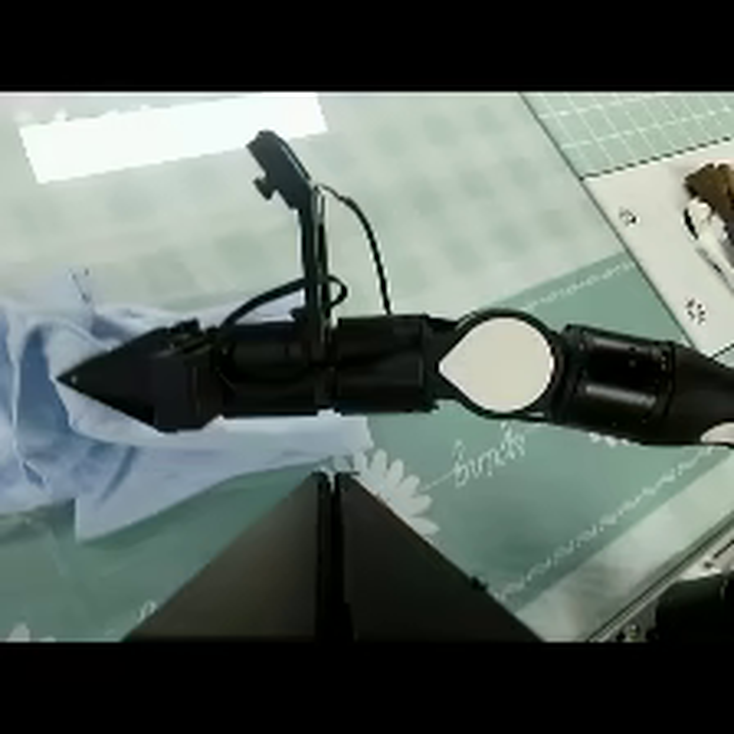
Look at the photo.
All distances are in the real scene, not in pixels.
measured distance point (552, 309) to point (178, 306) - 16 inches
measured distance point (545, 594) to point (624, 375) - 12 inches
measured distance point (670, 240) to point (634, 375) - 24 inches
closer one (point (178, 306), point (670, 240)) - point (178, 306)
